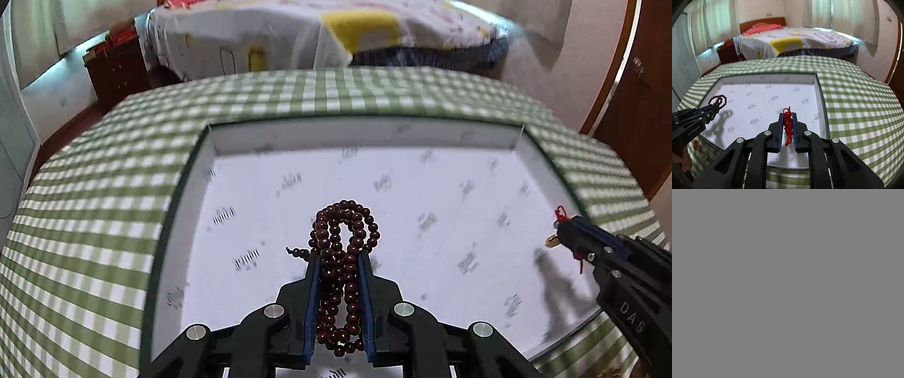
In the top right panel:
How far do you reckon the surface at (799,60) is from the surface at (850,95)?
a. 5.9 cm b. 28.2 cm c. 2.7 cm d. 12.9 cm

b. 28.2 cm

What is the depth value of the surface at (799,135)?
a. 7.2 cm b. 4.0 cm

a. 7.2 cm

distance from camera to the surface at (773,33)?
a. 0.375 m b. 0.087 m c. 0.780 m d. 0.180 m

c. 0.780 m

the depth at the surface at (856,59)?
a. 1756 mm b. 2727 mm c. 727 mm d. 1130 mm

d. 1130 mm

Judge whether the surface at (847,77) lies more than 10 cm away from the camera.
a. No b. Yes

b. Yes

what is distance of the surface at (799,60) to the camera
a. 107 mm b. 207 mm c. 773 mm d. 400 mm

d. 400 mm

